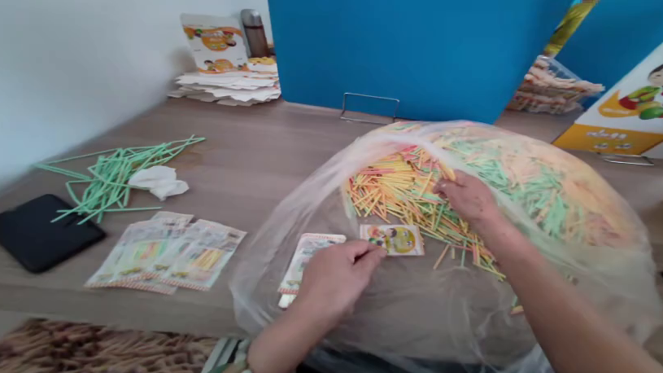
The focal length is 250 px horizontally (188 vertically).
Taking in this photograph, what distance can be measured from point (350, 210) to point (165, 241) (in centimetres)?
27.0

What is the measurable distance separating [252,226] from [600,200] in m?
0.66

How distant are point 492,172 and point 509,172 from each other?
0.118 ft

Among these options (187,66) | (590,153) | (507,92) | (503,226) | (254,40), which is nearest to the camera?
(503,226)

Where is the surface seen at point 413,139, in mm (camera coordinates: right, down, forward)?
(171, -127, 495)

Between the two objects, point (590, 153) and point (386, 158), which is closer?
point (386, 158)

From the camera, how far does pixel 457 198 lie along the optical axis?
0.32 metres

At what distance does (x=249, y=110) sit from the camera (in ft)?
2.31

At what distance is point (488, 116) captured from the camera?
1.890 feet

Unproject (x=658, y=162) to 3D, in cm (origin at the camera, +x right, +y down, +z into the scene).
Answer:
(97.2, -7.7, 56.9)

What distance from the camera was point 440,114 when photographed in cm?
60.5

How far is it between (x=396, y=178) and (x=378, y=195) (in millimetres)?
54

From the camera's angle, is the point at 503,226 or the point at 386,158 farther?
the point at 386,158

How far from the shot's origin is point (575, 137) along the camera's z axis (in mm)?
521

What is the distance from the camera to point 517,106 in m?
0.71

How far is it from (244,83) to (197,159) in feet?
0.99

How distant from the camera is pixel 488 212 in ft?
0.98

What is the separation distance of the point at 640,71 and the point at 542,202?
1.310ft

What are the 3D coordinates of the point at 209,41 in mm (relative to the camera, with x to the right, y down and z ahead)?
(-312, -493, 648)

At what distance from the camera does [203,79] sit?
2.298 ft

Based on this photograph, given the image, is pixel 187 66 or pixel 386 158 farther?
pixel 187 66

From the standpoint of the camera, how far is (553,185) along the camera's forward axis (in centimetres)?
43.5

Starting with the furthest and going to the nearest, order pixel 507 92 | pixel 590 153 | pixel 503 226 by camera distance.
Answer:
pixel 590 153, pixel 507 92, pixel 503 226
